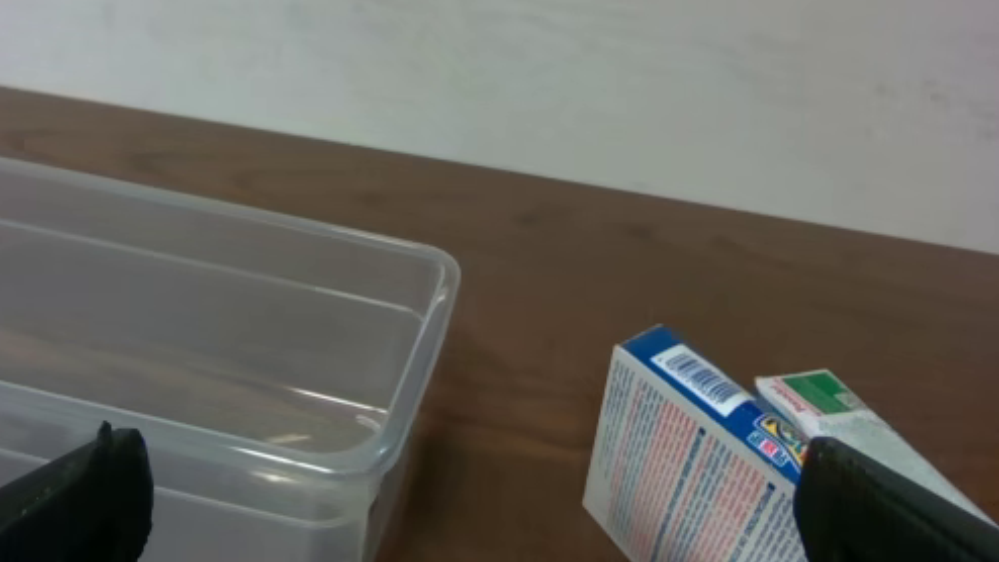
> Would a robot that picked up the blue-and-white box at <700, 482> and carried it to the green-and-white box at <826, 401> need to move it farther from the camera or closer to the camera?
farther
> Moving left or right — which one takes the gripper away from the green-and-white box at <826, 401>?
left
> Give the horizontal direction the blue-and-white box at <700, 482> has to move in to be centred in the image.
left
